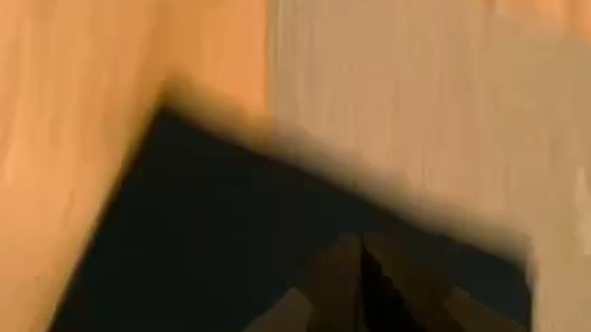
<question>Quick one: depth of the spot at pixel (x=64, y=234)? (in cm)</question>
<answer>approximately 15.7 cm</answer>
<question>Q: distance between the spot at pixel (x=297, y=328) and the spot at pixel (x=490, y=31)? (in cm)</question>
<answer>approximately 28.3 cm</answer>
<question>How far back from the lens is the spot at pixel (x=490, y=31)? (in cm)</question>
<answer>approximately 28.6 cm</answer>
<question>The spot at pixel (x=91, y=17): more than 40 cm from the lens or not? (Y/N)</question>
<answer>N</answer>
